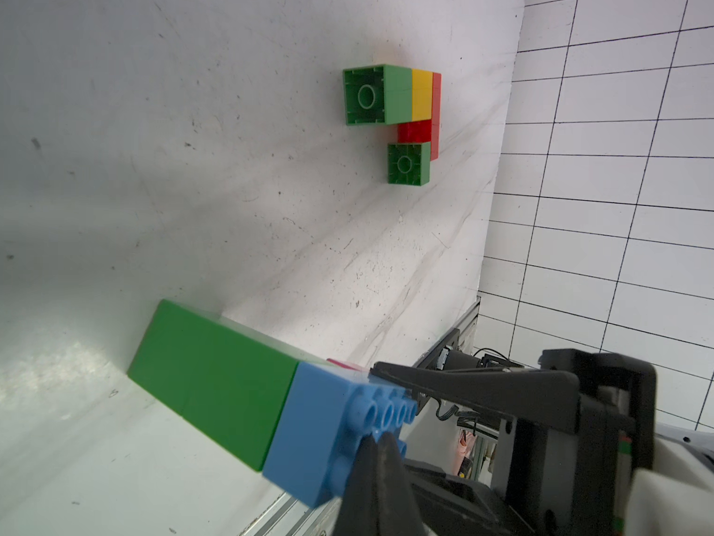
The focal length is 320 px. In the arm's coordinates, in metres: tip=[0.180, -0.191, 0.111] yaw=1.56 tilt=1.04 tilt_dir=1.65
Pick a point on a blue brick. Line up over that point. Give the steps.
Blue brick: at (317, 439)
Where the gripper would land: (177, 344)
Offset right in the picture ≈ -0.011 m (measured in the arm's xy plane; from this camera angle, the point appears right of the landing spot)
Offset up in the picture ≈ 0.009 m (measured in the arm's xy plane; from this camera angle, the point appears below the landing spot)
Picture right, in the arm's axes = (cos(yaw), sin(yaw)) = (cos(1.56), sin(1.56)) = (0.011, 1.000)
Picture up, in the arm's axes = (-sin(yaw), cos(yaw)) = (-1.000, 0.011)
Move = offset right · picture right + offset up · picture up = -0.011 · (0.011, 1.000) + 0.009 · (-1.000, 0.011) = (-0.009, -0.011) m
Target = tip + move = (0.180, -0.191) + (-0.009, -0.011) = (0.171, -0.202) m
Length of the move = √((-0.009)² + (-0.011)²) = 0.014 m
Lined up to begin with (within 0.02 m)? 0.014 < 0.02, so yes
